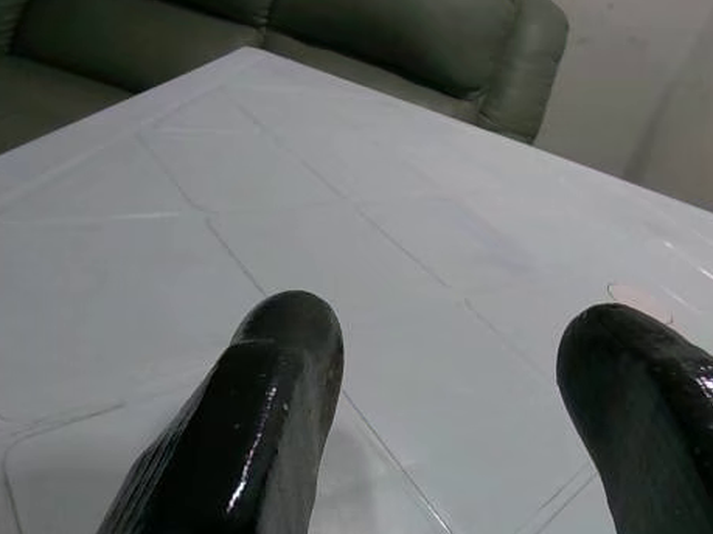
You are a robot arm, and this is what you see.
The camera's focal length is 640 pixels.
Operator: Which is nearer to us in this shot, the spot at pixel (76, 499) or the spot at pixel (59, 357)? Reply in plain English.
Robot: Of the spot at pixel (76, 499) and the spot at pixel (59, 357), the camera is closer to the spot at pixel (76, 499).
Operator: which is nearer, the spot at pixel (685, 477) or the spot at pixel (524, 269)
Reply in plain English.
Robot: The spot at pixel (685, 477) and the spot at pixel (524, 269) differ in depth, and the closer of them is the spot at pixel (685, 477).
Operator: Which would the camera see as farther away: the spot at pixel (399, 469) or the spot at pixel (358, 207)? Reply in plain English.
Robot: Of the spot at pixel (399, 469) and the spot at pixel (358, 207), the more distant from the viewpoint is the spot at pixel (358, 207).
